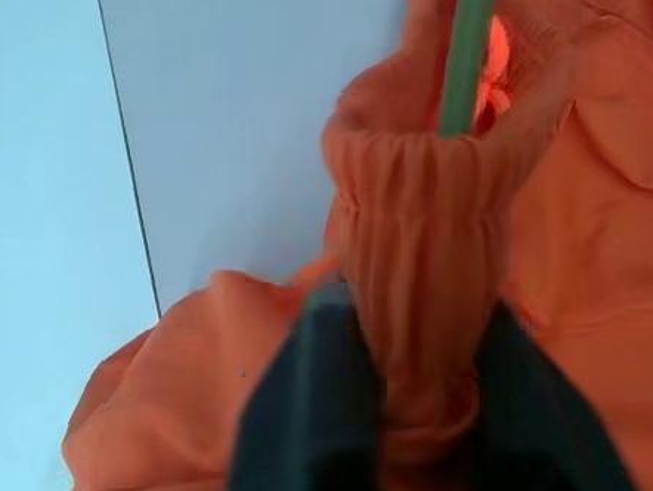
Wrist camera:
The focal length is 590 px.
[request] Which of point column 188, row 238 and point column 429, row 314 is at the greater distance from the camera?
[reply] point column 188, row 238
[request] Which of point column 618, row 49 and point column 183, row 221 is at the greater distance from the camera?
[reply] point column 183, row 221
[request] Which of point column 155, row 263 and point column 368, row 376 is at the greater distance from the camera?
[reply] point column 155, row 263
